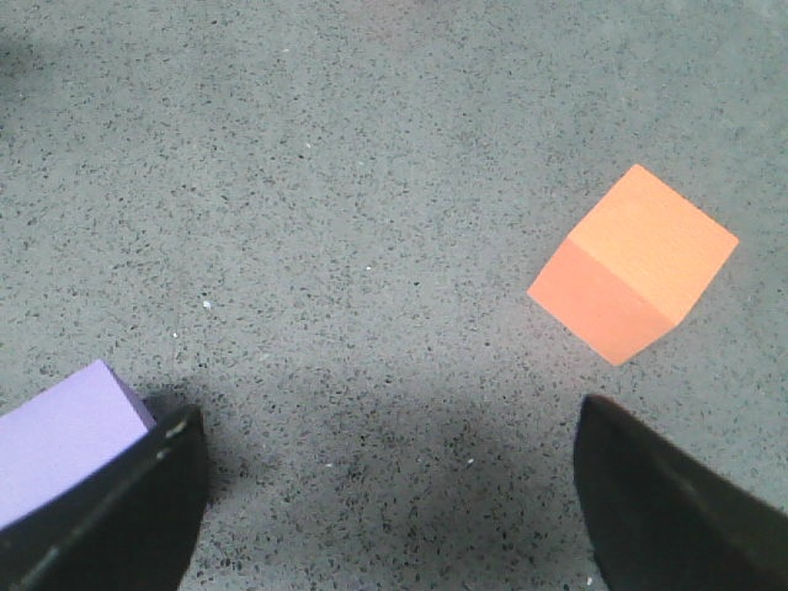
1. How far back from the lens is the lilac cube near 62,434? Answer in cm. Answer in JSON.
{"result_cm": 21.4}
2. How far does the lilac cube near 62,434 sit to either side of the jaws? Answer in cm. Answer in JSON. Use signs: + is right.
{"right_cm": -11.8}
